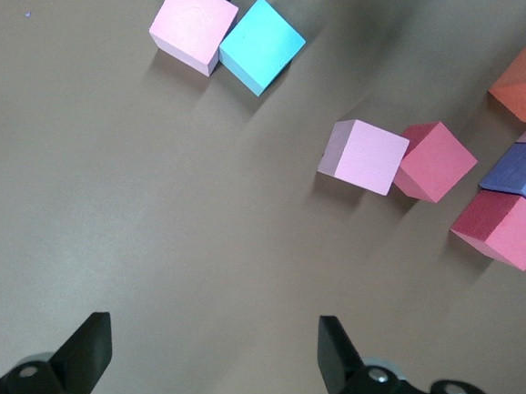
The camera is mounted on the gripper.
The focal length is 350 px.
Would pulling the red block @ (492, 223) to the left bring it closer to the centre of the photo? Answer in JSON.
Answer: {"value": "yes"}
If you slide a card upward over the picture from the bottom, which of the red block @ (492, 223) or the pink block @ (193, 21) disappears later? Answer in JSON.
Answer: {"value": "the pink block"}
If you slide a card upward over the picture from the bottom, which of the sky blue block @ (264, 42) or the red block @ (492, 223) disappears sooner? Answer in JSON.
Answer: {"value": "the red block"}
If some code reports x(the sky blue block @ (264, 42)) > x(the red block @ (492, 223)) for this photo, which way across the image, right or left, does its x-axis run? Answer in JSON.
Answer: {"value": "left"}
